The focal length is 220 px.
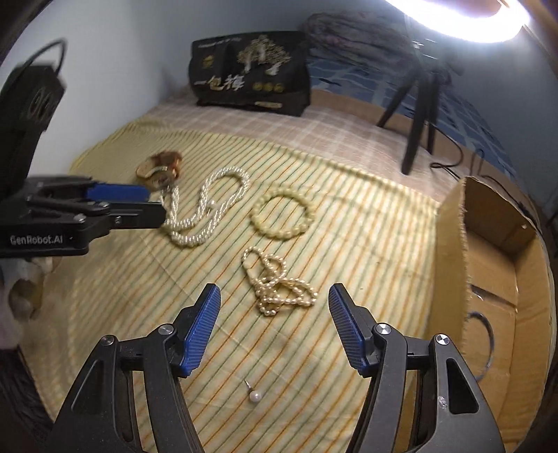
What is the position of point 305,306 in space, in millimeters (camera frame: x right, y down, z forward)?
(23, 56, 153)

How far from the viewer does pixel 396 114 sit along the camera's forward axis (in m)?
0.347

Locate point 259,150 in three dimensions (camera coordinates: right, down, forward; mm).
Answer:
(-19, -105, 262)

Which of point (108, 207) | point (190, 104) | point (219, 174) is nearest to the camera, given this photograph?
point (108, 207)

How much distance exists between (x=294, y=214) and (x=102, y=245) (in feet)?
0.714

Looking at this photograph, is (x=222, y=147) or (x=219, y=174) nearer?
(x=219, y=174)

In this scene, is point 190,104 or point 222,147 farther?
point 190,104

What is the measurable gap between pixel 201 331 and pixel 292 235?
12.3 centimetres

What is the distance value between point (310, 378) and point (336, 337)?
3.6 centimetres

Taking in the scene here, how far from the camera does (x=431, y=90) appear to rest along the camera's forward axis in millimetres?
177

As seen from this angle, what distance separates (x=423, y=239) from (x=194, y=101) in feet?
1.604

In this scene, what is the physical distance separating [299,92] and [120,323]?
385 mm

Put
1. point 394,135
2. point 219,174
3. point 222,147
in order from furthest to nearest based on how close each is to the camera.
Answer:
point 394,135
point 222,147
point 219,174

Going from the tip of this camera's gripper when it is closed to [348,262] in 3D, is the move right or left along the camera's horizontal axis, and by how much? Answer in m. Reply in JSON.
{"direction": "right", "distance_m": 0.062}

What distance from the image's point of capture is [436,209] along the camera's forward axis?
20.0 centimetres

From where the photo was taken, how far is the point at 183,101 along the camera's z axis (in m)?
0.397

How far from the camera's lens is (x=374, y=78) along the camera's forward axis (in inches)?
22.60

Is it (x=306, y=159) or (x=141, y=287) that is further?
(x=306, y=159)

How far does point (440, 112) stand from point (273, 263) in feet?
2.408

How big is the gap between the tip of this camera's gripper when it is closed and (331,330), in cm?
5.6

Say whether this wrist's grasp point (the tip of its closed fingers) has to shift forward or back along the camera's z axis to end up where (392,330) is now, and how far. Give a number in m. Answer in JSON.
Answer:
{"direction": "back", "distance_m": 0.059}

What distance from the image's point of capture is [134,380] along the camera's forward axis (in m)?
0.116

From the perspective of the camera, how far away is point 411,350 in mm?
63

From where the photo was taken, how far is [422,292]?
0.494 feet

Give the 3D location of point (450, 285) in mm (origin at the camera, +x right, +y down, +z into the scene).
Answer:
(127, 39, 112)

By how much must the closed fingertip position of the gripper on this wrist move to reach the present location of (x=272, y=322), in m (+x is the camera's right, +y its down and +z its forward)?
(-0.003, 0.030, 0.018)

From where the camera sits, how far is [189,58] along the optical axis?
1.312ft
